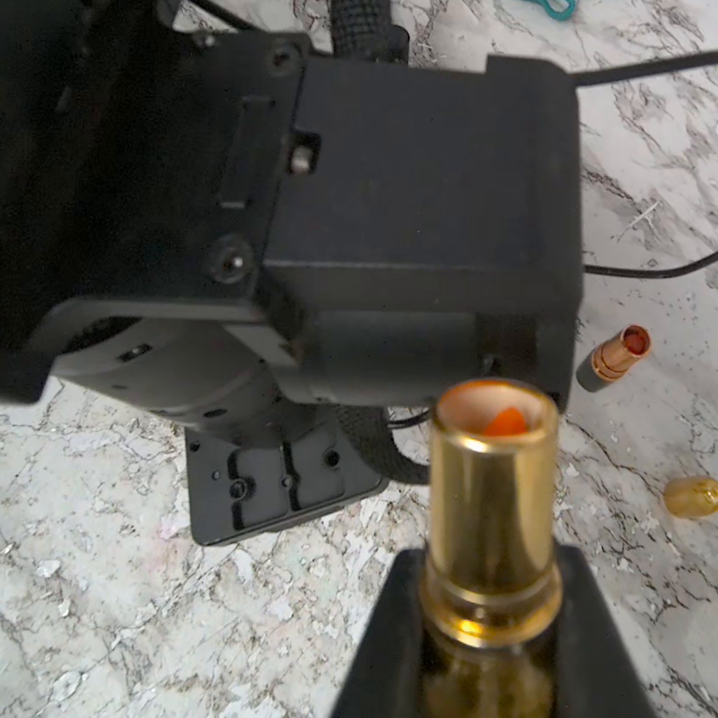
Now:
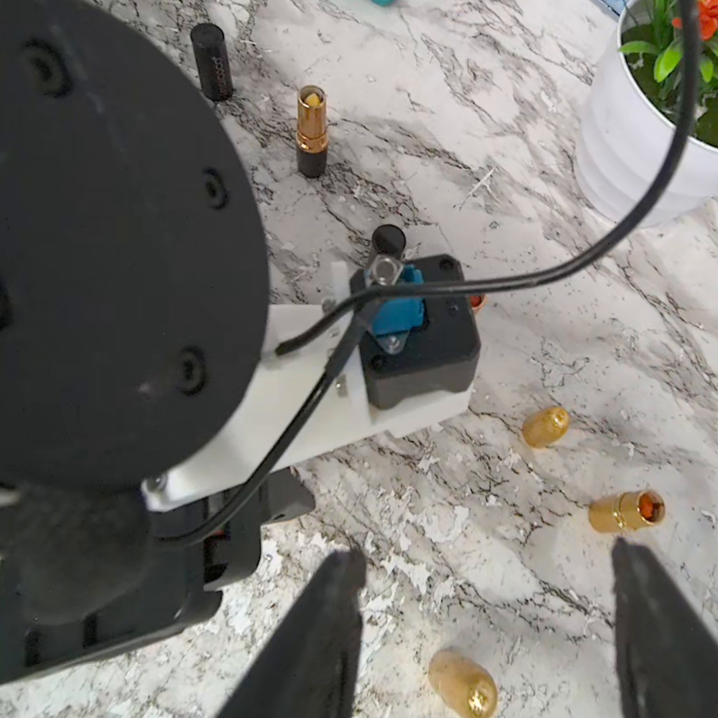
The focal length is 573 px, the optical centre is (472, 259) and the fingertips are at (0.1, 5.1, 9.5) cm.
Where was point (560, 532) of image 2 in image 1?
[695, 618]
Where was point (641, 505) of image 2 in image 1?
out of view
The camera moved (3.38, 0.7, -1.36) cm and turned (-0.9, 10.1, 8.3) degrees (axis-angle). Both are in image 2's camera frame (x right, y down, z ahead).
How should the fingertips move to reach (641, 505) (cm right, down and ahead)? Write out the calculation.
Match in image 1: out of view, so can't triangulate
Depth ~ 28.8 cm
Right of the camera ~ 8.5 cm
Down from the camera ~ 11.5 cm
Offset = (right, down, depth) - fingertips = (8.5, 11.5, 28.8) - (0.1, 5.1, 9.5) = (8.4, 6.4, 19.3) cm
Between the fingers? no
